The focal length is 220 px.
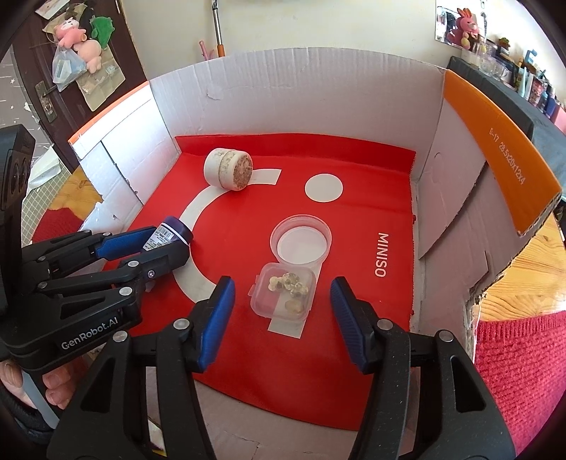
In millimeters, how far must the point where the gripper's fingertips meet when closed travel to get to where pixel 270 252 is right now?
30

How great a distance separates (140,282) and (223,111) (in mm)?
168

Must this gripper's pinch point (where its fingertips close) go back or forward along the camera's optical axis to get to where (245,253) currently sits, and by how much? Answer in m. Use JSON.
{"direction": "forward", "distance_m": 0.025}

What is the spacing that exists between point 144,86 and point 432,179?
284 mm

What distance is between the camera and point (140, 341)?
0.202 feet

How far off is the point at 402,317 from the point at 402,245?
0.172ft

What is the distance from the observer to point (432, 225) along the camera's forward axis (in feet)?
0.411

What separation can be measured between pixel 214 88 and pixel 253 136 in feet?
0.203

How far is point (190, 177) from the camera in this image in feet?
0.709

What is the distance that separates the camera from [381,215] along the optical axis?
156 millimetres

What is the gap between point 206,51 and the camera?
0.873m

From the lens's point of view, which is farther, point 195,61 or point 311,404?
point 195,61

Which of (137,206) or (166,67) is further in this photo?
(166,67)

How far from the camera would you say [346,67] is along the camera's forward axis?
0.409ft

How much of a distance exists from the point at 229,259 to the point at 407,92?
0.181m

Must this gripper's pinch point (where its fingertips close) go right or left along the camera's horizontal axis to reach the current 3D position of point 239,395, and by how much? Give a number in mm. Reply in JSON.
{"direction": "left", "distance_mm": 24}

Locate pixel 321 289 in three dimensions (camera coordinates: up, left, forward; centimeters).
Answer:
(-4.0, -2.5, 13.1)

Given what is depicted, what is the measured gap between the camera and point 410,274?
125mm

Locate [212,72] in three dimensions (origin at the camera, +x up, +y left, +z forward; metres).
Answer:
(0.139, 0.063, 0.156)

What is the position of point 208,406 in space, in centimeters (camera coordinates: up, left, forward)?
(-9.5, 3.8, 8.1)

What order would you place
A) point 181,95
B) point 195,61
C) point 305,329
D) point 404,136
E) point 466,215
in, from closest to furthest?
point 466,215 → point 305,329 → point 404,136 → point 181,95 → point 195,61

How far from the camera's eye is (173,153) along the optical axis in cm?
23.5

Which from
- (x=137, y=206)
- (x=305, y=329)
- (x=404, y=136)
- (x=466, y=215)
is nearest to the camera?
(x=466, y=215)

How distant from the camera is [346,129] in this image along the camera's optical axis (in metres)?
0.165

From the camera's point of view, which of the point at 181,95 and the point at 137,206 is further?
the point at 137,206

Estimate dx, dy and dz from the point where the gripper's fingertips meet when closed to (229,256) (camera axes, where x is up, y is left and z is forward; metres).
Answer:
(0.014, 0.039, 0.026)

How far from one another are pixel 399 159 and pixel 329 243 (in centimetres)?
10.1
